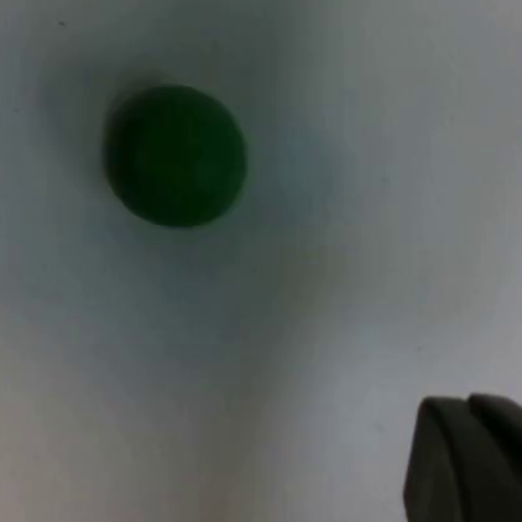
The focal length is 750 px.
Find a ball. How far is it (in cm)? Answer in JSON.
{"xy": [177, 154], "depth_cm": 22.7}
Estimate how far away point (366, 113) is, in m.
0.252
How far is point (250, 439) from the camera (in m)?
0.263
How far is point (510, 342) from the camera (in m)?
0.254
